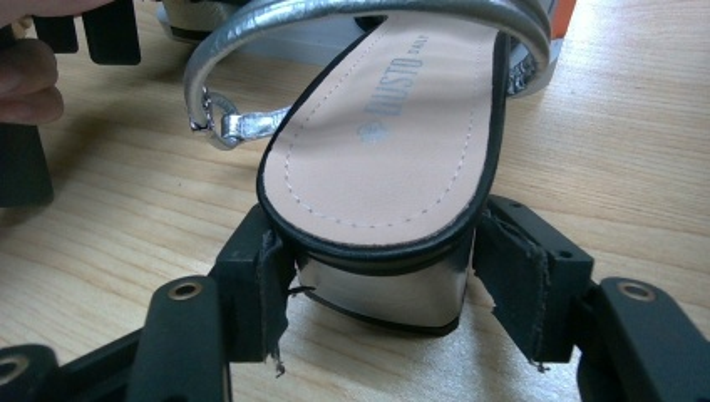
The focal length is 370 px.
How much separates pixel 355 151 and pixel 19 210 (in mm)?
169

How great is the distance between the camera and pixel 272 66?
0.197 metres

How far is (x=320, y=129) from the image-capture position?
8.8 centimetres

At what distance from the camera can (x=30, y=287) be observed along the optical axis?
0.135 metres

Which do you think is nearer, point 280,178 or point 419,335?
point 280,178

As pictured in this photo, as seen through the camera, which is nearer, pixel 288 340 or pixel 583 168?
pixel 288 340

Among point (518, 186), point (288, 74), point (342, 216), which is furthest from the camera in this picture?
point (288, 74)

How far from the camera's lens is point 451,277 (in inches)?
3.10

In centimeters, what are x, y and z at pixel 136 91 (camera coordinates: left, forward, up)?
(12.2, 20.3, 6.1)

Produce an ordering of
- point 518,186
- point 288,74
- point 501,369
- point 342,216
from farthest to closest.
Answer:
1. point 288,74
2. point 518,186
3. point 501,369
4. point 342,216

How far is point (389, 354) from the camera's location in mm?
104

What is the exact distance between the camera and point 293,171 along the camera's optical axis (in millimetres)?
82

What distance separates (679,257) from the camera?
0.109 meters

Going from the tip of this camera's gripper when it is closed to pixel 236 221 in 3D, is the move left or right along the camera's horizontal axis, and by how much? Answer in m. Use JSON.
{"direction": "left", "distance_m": 0.054}

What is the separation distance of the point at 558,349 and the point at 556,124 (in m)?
0.106

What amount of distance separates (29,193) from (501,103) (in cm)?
18.5

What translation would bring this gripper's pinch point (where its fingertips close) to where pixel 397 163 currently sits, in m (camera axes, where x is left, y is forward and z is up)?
(0.000, -0.034, 0.014)

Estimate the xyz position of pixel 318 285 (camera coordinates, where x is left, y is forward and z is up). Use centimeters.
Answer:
(0.8, 8.7, -2.0)

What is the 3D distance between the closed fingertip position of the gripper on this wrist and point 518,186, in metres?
0.055

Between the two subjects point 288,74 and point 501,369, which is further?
point 288,74

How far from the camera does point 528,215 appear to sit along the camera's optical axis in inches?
3.22

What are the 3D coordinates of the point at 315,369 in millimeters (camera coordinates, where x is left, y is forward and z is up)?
(11, 105, -49)

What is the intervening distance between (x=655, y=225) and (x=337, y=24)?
0.151 metres

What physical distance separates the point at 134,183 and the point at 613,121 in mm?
202

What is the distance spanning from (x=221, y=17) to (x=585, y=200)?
18.6 cm

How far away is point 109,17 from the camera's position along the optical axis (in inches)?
5.72

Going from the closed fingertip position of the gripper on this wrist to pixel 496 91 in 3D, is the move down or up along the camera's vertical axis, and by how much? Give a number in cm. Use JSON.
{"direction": "up", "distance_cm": 3.2}
